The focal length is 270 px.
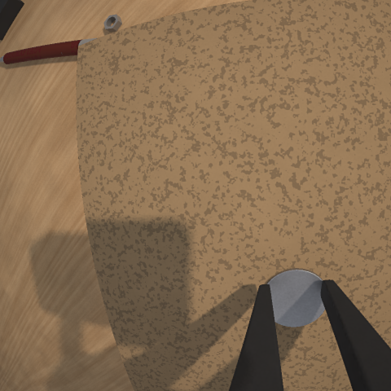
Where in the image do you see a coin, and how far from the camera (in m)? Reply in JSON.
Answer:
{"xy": [297, 297], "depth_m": 0.088}

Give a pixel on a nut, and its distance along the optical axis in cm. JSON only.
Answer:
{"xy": [116, 24], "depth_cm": 13.6}

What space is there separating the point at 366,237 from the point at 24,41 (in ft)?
0.85

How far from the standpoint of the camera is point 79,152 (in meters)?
0.11

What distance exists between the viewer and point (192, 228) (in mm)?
99

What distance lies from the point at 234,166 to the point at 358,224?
1.88 inches

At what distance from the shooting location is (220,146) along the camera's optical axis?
0.09 m

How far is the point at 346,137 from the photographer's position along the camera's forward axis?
0.257ft

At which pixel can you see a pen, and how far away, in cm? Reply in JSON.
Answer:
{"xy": [43, 52], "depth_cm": 14.9}

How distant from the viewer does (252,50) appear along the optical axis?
0.08 m

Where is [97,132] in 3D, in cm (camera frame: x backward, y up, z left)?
(-10.7, 2.6, 4.1)

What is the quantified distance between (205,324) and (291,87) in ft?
0.32

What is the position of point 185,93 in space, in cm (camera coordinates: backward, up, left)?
(-9.3, 3.6, 0.4)

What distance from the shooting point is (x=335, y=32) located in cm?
7.4

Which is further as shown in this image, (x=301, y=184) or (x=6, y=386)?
(x=6, y=386)

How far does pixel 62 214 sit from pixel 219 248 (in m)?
0.12

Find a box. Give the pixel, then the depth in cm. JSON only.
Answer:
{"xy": [281, 181], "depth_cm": 8.7}

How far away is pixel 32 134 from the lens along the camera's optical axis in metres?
0.17

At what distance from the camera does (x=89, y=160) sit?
11.0 cm
